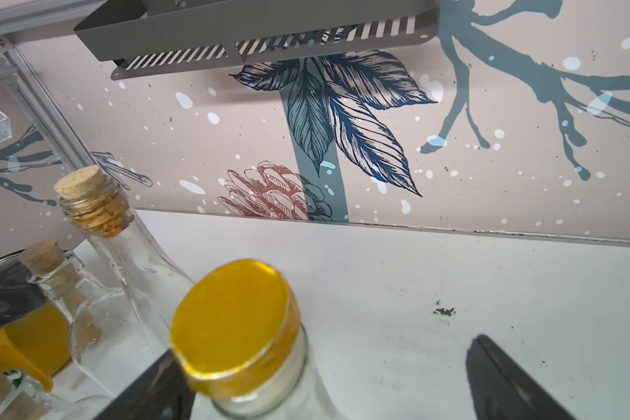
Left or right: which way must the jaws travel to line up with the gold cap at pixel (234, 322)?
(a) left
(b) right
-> (a) left
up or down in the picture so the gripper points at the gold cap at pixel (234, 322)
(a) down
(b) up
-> (b) up
